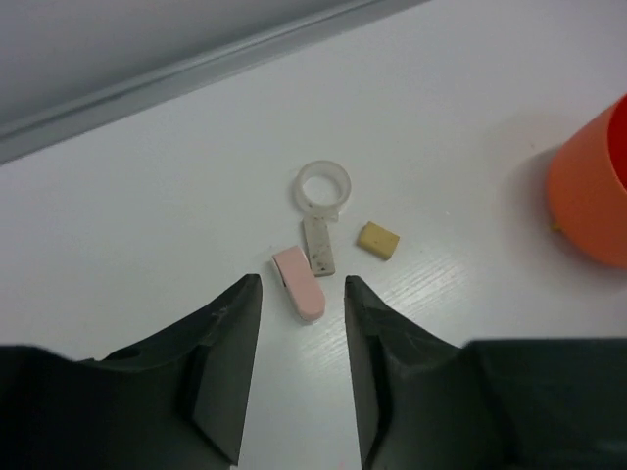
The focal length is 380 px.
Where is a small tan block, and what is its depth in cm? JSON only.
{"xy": [377, 240], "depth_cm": 34.1}
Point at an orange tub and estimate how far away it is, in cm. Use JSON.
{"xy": [586, 181], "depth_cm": 31.1}
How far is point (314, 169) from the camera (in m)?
0.36
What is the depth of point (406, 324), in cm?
9.4
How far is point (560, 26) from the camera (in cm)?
45.9
